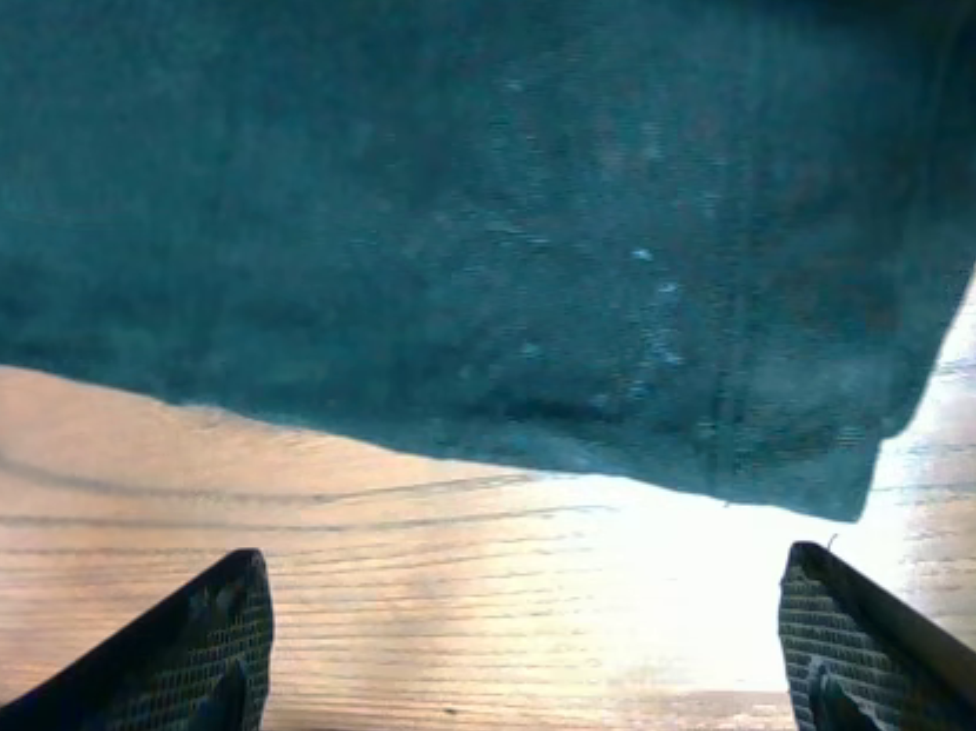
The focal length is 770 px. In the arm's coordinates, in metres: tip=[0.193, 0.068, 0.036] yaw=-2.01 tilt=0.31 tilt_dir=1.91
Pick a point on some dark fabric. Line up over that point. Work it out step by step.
Dark fabric: pixel (513, 186)
Going straight down, the gripper lands at: (580, 373)
Gap right in the image ≈ -0.012 m
Gap up in the image ≈ 0.032 m
Image right, in the arm's axes = (cos(yaw), sin(yaw)) = (cos(-2.01), sin(-2.01)) = (-0.425, -0.905)
Image up, in the arm's axes = (-sin(yaw), cos(yaw)) = (0.905, -0.425)
Move = gap right × image right + gap up × image up = -0.012 × (-0.425, -0.905) + 0.032 × (0.905, -0.425) = (0.034, -0.003) m
Target = tip + move = (0.193, 0.068) + (0.034, -0.003) = (0.227, 0.065) m
Distance to move = √(0.034² + (-0.003)²) = 0.034 m
Lined up before the move (within 0.02 m)? 0.034 ≥ 0.02, so no
